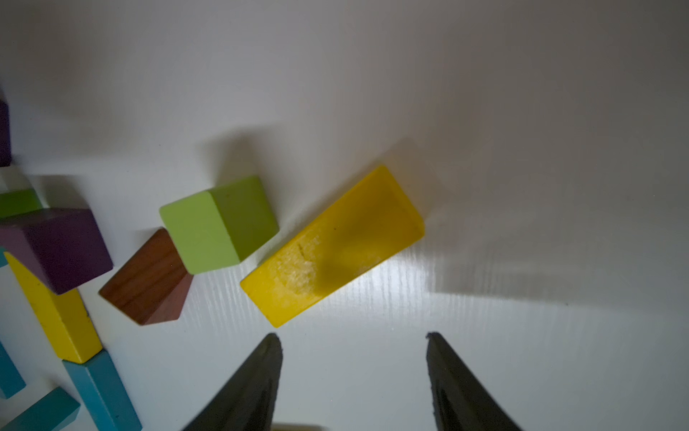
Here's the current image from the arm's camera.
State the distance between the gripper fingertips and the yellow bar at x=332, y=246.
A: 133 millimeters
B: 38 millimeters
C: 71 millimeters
B
